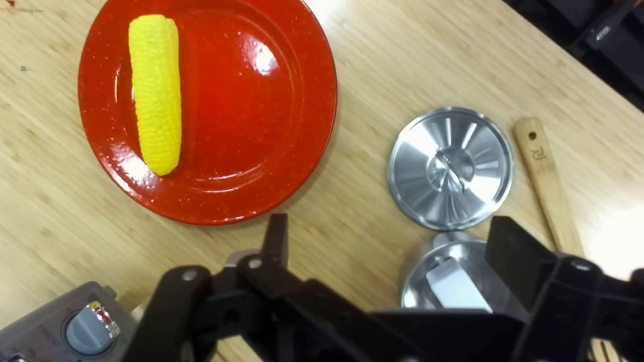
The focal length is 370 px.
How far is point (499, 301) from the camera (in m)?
0.353
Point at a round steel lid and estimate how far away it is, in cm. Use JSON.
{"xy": [450, 161], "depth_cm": 36.8}
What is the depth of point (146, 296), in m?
0.414
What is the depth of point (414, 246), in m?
0.387
